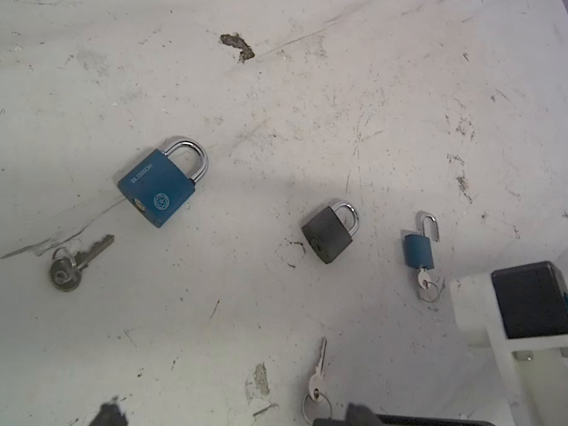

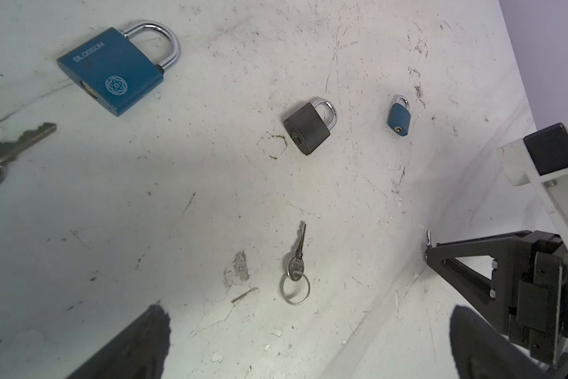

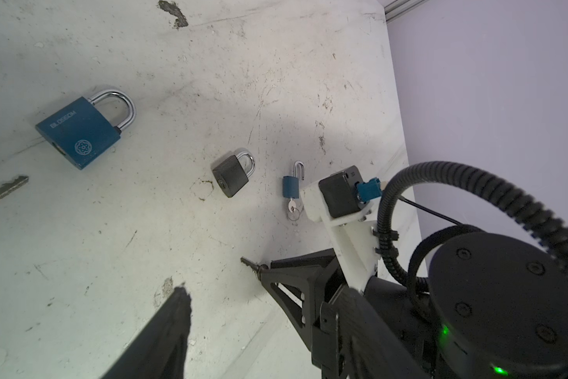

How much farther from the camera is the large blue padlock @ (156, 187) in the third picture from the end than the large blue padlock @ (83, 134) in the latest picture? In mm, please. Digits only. 78
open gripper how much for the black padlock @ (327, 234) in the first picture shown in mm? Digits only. 35
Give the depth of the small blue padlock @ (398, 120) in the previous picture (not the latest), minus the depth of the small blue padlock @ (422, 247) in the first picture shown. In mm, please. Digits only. -47
